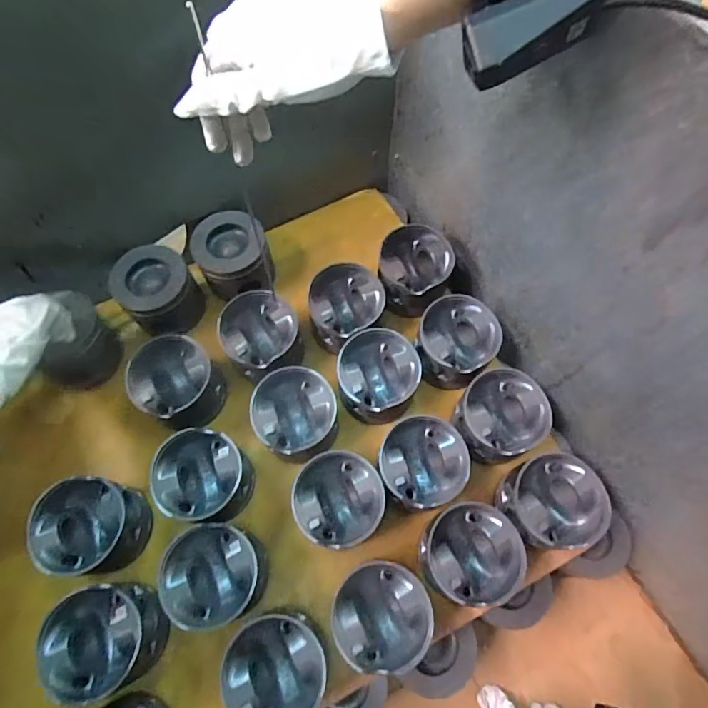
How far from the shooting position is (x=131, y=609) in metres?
0.427

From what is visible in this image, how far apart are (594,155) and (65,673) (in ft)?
2.005

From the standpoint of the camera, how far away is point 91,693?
40.9 cm

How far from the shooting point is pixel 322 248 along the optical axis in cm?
64.7

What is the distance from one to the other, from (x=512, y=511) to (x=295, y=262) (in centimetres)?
40.5

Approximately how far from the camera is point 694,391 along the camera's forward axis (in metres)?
0.363

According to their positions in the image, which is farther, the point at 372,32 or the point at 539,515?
the point at 539,515

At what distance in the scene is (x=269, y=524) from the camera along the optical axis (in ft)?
1.679

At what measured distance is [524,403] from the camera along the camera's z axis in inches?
19.63

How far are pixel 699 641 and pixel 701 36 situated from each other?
581 mm

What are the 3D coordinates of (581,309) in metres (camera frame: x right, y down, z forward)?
(0.212, -0.042, 0.441)

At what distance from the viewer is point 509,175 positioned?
44.8 centimetres

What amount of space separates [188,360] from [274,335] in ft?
0.340

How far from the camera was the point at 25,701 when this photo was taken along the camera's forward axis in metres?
0.471

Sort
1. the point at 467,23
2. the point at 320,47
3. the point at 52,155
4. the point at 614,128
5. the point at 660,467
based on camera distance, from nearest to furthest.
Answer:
the point at 467,23, the point at 320,47, the point at 614,128, the point at 660,467, the point at 52,155

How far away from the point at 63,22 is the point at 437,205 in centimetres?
41.3

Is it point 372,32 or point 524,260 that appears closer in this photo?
point 372,32

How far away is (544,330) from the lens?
50.9 cm

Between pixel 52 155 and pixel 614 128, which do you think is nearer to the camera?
pixel 614 128

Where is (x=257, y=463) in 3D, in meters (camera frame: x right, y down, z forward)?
(-0.110, 0.125, 0.539)

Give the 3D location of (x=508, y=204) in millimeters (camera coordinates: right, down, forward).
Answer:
(154, -149, 470)

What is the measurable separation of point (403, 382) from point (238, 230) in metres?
0.276

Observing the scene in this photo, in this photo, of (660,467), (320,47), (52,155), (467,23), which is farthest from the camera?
(52,155)
